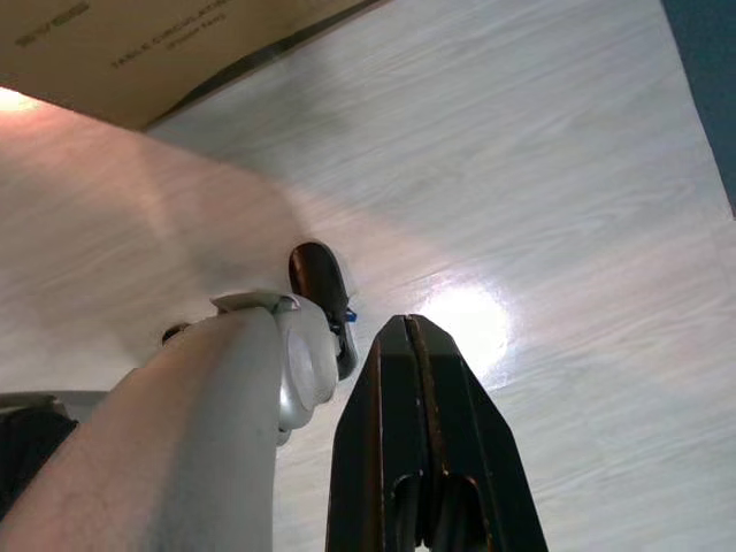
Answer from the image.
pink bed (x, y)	Not visible
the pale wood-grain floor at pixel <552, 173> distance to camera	23.3 in
